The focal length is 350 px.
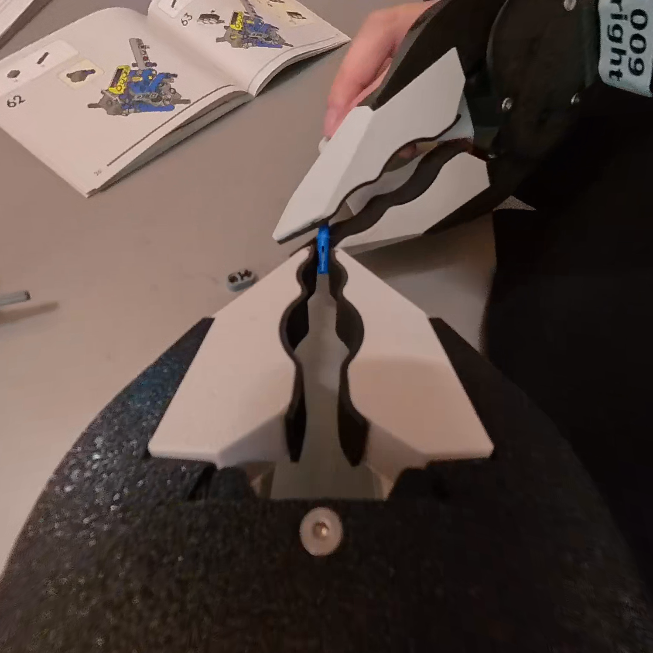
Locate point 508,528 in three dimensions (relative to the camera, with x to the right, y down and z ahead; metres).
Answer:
(0.028, 0.030, 0.057)

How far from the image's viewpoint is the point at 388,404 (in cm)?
7.6

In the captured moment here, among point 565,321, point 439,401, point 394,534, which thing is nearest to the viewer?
point 394,534

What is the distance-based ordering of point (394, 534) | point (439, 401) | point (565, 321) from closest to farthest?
point (394, 534), point (439, 401), point (565, 321)

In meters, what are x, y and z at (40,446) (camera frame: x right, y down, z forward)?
(-0.114, 0.046, 0.144)

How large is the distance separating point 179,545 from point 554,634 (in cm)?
4.8

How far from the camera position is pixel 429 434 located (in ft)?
0.231

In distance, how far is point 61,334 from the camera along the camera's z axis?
158 mm

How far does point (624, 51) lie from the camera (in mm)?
129

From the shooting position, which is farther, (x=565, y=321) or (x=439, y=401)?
(x=565, y=321)

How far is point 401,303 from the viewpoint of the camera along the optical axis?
103 millimetres

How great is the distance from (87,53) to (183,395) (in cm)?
25.2

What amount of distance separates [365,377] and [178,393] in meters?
0.041

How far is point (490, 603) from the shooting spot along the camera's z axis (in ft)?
0.156

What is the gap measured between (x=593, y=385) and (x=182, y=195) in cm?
23.0

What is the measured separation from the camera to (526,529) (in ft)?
0.189

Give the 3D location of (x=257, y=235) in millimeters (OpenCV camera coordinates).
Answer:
(-41, -54, 202)

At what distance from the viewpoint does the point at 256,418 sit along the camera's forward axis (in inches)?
2.85

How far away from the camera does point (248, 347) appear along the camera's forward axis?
0.288ft

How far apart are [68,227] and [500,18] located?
0.215 metres

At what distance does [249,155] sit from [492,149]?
0.146m

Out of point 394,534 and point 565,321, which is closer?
point 394,534
